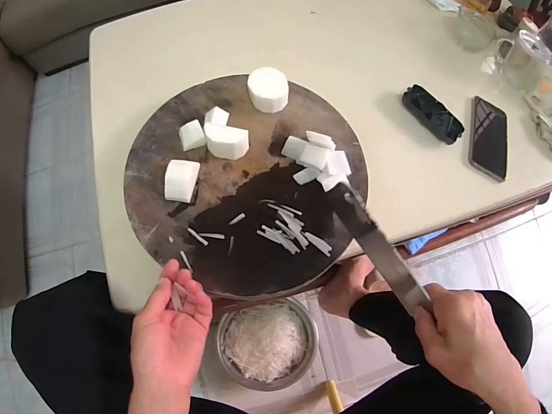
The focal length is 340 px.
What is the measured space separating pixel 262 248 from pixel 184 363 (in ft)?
0.509

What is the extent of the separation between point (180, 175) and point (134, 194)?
6.8cm

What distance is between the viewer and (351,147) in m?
0.443

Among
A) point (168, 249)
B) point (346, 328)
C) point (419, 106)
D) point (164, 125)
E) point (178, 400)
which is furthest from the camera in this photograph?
point (346, 328)

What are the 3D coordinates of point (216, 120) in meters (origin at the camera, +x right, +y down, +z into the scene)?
(-0.074, -0.112, 0.428)

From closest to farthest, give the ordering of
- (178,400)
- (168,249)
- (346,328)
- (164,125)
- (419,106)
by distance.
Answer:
(178,400) < (168,249) < (164,125) < (419,106) < (346,328)

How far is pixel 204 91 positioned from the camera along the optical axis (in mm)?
471

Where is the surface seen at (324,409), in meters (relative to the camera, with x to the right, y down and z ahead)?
(0.140, 0.514, 0.770)

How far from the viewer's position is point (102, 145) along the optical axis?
478 millimetres

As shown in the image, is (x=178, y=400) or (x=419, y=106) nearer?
(x=178, y=400)

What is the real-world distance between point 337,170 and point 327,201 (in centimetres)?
4.1

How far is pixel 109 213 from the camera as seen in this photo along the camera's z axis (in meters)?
0.438

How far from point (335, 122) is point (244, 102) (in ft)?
0.420

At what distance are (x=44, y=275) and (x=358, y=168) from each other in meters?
0.902

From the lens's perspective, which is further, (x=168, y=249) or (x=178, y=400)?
(x=168, y=249)

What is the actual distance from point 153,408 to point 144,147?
32.1 cm

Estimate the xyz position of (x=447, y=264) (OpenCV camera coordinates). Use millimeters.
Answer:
(525, 161, 944)

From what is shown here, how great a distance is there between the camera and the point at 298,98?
1.555ft

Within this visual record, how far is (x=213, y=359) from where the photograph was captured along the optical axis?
29.90 inches

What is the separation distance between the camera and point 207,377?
768 mm

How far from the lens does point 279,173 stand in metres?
0.426

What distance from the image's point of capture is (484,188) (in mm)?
485

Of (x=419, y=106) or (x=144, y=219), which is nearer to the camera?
(x=144, y=219)
